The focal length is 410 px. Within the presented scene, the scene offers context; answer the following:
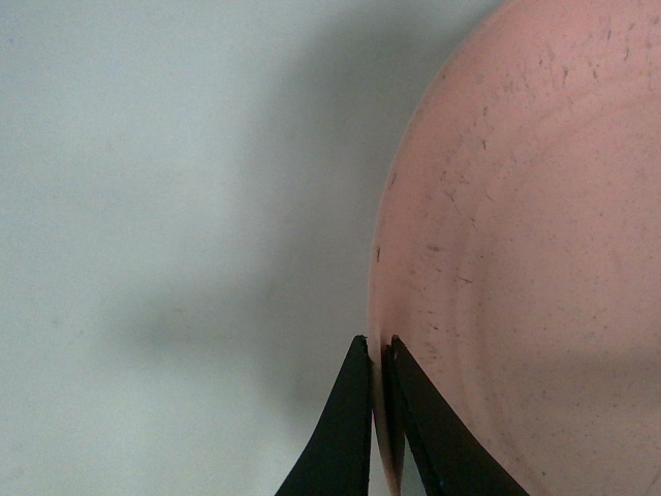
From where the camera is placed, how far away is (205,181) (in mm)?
143

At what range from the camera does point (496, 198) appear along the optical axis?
12.7 cm

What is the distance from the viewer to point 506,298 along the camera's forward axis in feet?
0.409

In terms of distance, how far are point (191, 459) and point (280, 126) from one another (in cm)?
11.4

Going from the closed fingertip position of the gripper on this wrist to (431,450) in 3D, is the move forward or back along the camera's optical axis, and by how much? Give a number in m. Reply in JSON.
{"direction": "back", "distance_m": 0.036}

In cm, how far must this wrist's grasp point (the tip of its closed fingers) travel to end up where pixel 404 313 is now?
2.0

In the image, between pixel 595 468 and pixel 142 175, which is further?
pixel 142 175

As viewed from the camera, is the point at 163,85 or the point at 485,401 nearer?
the point at 485,401

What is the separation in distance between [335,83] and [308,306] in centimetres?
7.9

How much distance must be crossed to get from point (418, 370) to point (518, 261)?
2.37 inches

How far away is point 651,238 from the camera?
12.5 centimetres

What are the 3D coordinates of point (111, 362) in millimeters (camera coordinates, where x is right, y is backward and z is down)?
(-73, -136, 36)

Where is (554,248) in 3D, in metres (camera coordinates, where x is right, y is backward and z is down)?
(0.069, -0.126, -0.002)

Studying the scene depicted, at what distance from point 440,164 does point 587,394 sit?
8.1 cm

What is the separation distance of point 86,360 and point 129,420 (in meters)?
0.025

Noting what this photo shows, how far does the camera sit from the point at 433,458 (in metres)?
0.064

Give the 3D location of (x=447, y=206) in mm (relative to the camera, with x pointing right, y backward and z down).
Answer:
(35, -123, -14)

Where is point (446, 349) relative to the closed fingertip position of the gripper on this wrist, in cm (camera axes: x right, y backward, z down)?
(2.5, -1.8, 0.7)

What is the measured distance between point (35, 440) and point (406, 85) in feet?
0.564

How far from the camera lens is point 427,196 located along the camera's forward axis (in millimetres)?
120

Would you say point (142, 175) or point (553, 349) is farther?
point (142, 175)

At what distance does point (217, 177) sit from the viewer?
0.143 meters

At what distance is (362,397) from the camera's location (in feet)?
0.254

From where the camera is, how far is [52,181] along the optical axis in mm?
146

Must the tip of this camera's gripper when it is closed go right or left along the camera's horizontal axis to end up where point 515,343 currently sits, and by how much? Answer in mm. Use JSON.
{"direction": "right", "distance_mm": 47}
